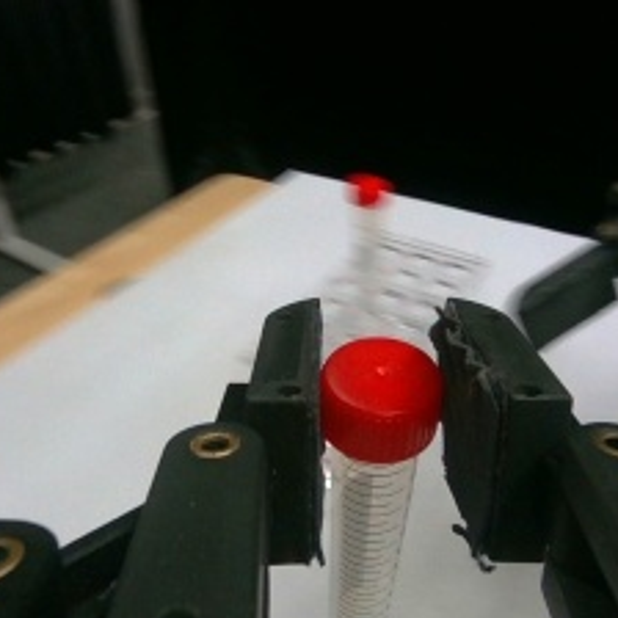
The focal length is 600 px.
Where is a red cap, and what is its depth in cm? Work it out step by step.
Pixel: (379, 376)
Endpoints: (380, 337), (380, 462)
Size in pixels = 462 - 337 = 125 px
True size ≈ 2.1 cm
Distance from the camera = focal length · true size / size in pixels = 600 · 2.1 / 125 = 10.1 cm
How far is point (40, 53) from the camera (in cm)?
209.5
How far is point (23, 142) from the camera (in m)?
2.16
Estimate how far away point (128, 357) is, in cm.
42.1
